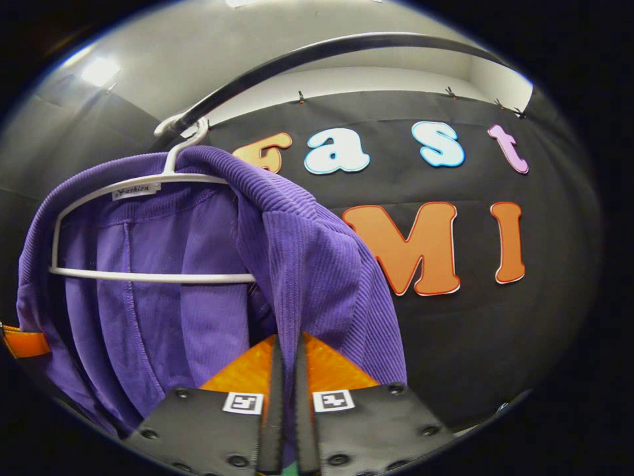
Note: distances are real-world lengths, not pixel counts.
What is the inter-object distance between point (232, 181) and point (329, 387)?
0.529 feet

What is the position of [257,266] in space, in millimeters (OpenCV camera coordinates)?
(-44, 24, 152)

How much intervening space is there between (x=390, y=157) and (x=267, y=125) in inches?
25.16

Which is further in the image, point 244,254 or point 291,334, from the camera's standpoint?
point 244,254

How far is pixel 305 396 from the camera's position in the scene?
0.064 metres

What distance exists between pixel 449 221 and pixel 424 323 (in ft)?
1.227

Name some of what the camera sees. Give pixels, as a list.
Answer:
- white hanger (172, 162)

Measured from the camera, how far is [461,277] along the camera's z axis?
1.800 feet

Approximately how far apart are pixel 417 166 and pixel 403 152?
0.089 m

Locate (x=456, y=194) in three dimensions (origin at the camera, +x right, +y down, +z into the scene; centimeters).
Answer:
(48.4, -16.9, 59.2)

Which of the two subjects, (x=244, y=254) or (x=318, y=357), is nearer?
(x=318, y=357)

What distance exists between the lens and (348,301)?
0.145 meters

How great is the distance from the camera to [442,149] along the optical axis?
630 millimetres

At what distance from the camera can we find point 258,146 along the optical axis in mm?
882

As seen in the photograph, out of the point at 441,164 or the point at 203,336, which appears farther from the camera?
the point at 441,164

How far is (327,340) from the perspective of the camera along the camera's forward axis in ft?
0.447

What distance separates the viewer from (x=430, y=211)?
2.021ft

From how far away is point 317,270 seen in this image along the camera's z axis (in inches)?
5.50
